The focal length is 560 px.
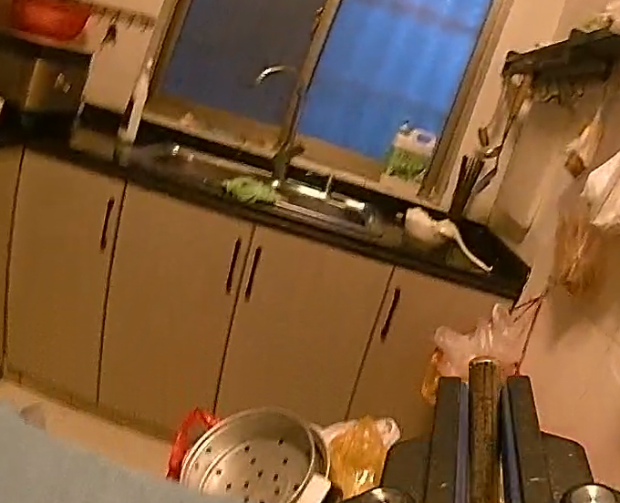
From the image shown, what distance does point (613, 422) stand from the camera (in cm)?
77.9

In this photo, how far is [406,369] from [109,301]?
2.732ft

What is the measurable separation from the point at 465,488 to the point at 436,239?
4.542ft

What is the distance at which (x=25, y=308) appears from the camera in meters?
1.527

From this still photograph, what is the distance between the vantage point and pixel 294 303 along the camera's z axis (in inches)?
56.40

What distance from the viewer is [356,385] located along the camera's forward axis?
1.478 m

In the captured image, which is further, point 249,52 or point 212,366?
point 249,52

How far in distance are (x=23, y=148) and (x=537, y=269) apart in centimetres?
140.7

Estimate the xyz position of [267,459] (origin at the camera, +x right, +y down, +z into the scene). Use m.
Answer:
(-0.081, 0.326, 0.853)

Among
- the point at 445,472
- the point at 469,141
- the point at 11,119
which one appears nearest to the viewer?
the point at 445,472

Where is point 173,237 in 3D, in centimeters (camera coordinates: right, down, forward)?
(-35.5, -3.5, 141.7)

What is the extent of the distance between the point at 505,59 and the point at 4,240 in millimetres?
1680

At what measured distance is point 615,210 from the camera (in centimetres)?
80.6

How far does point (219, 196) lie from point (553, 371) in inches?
34.76

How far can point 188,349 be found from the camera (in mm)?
1500

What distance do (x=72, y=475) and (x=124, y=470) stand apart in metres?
0.054

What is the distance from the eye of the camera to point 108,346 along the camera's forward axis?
5.002 ft

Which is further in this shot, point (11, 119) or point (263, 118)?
point (263, 118)

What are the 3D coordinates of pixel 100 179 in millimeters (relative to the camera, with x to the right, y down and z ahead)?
(-561, -180, 1397)

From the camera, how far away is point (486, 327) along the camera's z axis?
1.162m

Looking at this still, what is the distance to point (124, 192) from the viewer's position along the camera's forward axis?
1400 millimetres

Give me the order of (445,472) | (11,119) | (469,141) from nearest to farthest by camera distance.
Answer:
(445,472)
(11,119)
(469,141)

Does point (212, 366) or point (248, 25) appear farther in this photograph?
point (248, 25)
